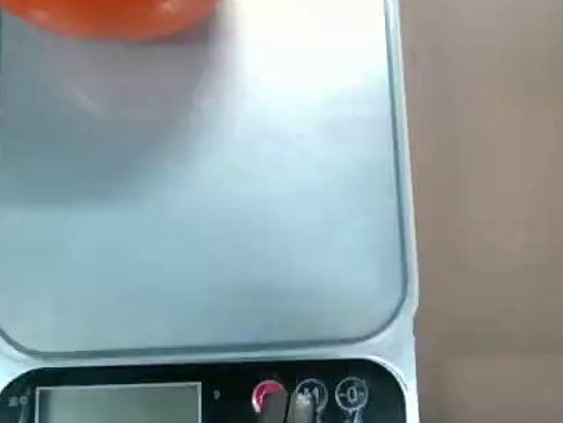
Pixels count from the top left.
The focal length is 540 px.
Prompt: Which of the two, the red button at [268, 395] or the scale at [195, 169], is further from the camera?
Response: the scale

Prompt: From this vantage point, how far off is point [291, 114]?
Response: 18.8 cm

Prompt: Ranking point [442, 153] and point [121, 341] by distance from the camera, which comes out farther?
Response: point [442, 153]

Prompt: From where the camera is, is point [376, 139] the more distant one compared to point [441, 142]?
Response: no

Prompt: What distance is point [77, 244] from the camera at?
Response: 17.6 cm

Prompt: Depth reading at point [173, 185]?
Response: 18.1 cm

